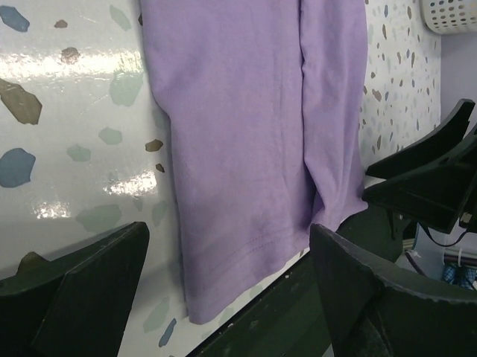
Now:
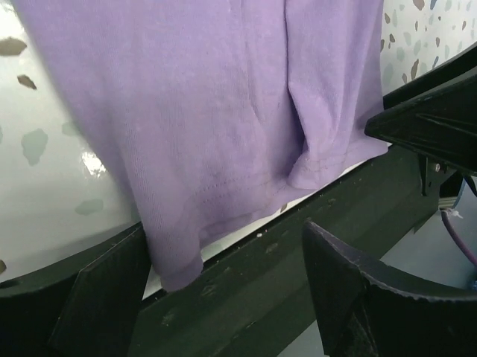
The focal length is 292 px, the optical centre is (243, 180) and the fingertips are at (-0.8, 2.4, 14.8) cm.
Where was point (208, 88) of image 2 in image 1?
[258, 164]
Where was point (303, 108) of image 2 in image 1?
[317, 177]
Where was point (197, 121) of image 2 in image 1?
[251, 188]
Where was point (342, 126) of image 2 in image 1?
[342, 189]
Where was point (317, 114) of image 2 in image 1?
[326, 181]
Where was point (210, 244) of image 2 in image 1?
[255, 285]
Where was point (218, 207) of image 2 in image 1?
[265, 254]
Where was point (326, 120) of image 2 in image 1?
[332, 185]
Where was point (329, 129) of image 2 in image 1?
[334, 191]
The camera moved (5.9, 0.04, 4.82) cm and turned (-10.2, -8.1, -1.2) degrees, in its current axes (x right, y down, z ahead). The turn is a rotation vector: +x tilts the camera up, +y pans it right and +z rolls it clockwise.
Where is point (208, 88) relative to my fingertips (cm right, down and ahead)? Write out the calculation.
Same point in image 1: (258, 164)
Lens distortion: small
Without the rotation = (258, 164) rotated by (10.2, 8.1, 1.2) degrees = (302, 111)
Parallax in x = 302 - 208 = 94 px
Pixels from centre = 302 - 243 = 59 px
Depth = (focal length × move right - pixels from centre × move ahead) / parallax = (292 × 5.9 - 59 × 4.82) / 94 = (1722.8 - 284.38) / 94 = 1438.42 / 94 = 15.3 cm
Right of the camera = (x - centre x) × depth / focal length = (208 - 243) × 15.3 / 292 = -1.8 cm
Down from the camera = (y - centre y) × depth / focal length = (88 - 180) × 15.3 / 292 = -4.8 cm
Offset = (right, down, depth) - fingertips = (-1.8, -4.8, 15.3) - (-0.8, 2.4, 14.8) = (-1.0, -7.2, 0.5) cm
Would closing now pinch that exact spot? no
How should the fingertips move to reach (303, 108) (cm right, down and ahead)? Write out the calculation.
Same point in image 1: (317, 177)
Lens distortion: small
Without the rotation = (317, 177) rotated by (10.2, 8.1, 1.2) degrees = (365, 125)
Parallax in x = 365 - 303 = 62 px
Pixels from centre = 365 - 243 = 122 px
Depth = (focal length × move right - pixels from centre × move ahead) / parallax = (292 × 5.9 - 122 × 4.82) / 62 = (1722.8 - 588.04) / 62 = 1134.76 / 62 = 18.3 cm
Right of the camera = (x - centre x) × depth / focal length = (303 - 243) × 18.3 / 292 = 3.8 cm
Down from the camera = (y - centre y) × depth / focal length = (108 - 180) × 18.3 / 292 = -4.5 cm
Offset = (right, down, depth) - fingertips = (3.8, -4.5, 18.3) - (-0.8, 2.4, 14.8) = (4.6, -6.9, 3.5) cm
Would closing now pinch that exact spot? no
